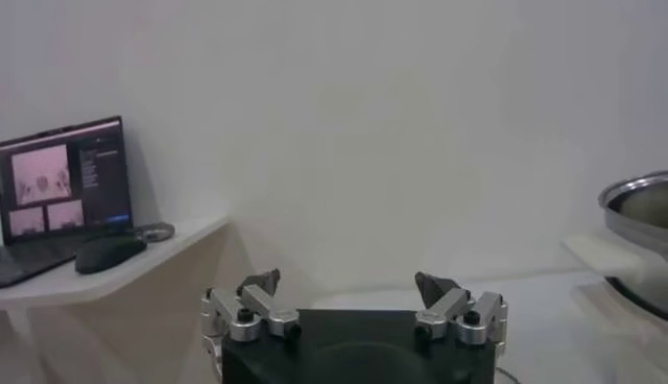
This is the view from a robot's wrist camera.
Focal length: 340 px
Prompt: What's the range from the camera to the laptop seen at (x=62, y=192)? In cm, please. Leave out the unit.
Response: 78.2

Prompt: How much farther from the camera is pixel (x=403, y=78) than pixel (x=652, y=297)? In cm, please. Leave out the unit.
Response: 38.1

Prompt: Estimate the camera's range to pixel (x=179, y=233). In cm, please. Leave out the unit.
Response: 66.9

